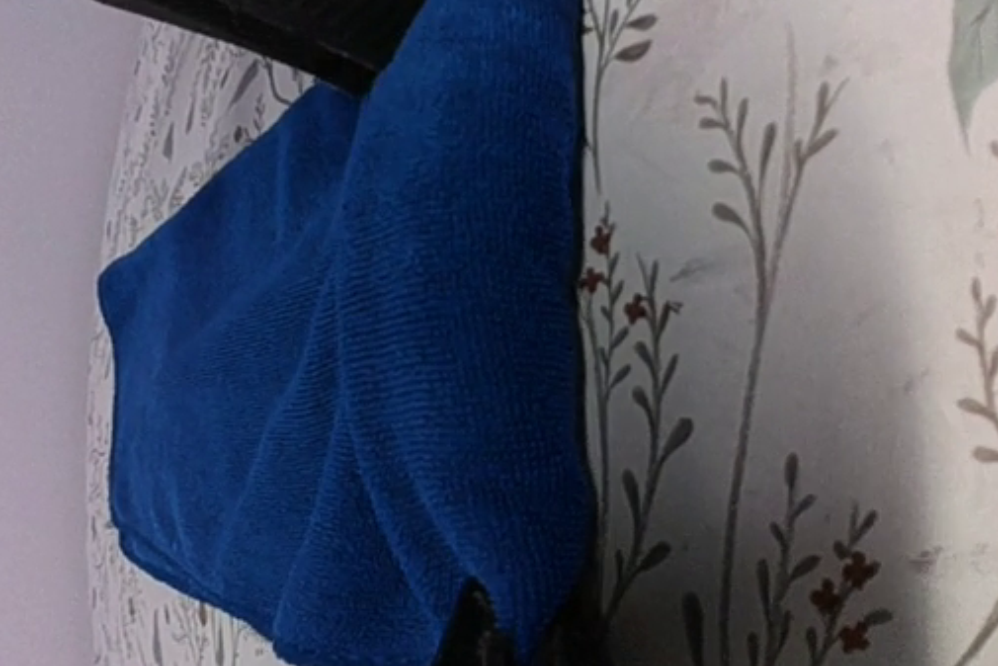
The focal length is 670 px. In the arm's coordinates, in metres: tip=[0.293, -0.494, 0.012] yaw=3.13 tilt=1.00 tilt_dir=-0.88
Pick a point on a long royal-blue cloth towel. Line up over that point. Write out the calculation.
Long royal-blue cloth towel: at (348, 350)
Where the gripper would land: (553, 596)
Error right in the image ≈ -0.018 m
Error up in the image ≈ 0.040 m
Image right, in the arm's axes = (cos(yaw), sin(yaw)) = (cos(3.13), sin(3.13)) = (-1.000, 0.012)
Image up, in the arm's axes = (-sin(yaw), cos(yaw)) = (-0.012, -1.000)
Move = error right · image right + error up · image up = -0.018 · (-1.000, 0.012) + 0.040 · (-0.012, -1.000) = (0.018, -0.040) m
Target = tip + move = (0.293, -0.494) + (0.018, -0.040) = (0.311, -0.534) m
Distance to move = √(0.018² + (-0.040)²) = 0.044 m
Lined up to begin with (within 0.02 m)? 0.044 ≥ 0.02, so no
